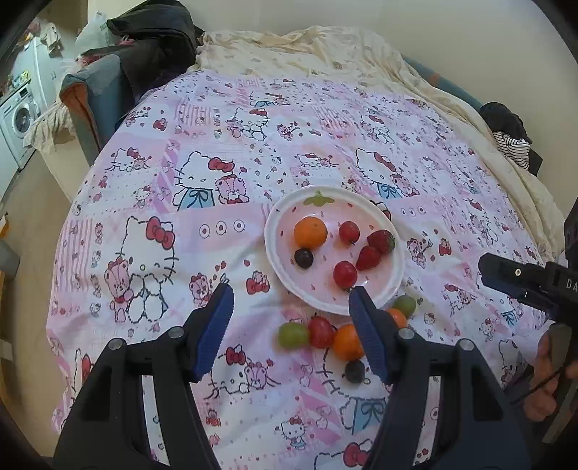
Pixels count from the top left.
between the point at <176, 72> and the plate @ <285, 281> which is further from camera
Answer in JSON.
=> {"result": "point at <176, 72>"}
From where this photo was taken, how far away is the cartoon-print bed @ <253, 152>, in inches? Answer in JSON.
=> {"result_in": 14.6}
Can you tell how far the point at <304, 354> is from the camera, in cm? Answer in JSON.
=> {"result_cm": 21.3}
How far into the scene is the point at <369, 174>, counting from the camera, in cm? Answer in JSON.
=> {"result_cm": 39.1}
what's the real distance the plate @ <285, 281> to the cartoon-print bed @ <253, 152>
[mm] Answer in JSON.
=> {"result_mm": 245}
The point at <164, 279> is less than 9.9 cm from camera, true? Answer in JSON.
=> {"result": false}
